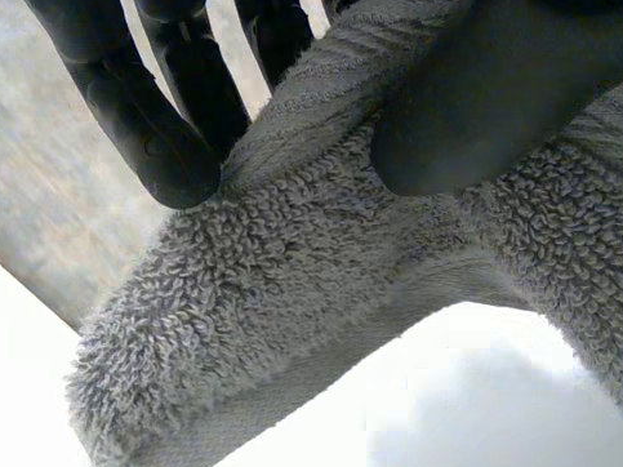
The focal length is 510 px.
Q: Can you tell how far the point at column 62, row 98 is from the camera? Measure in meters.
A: I'd say 0.528 meters.
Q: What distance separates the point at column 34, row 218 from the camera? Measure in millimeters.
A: About 560 millimeters.
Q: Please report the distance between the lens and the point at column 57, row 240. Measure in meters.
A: Estimated at 0.571 meters.
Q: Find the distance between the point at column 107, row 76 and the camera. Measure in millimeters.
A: 116 millimeters or so.
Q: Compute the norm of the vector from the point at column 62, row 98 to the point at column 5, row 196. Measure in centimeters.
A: roughly 12.4 centimeters
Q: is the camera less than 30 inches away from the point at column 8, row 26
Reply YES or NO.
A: YES
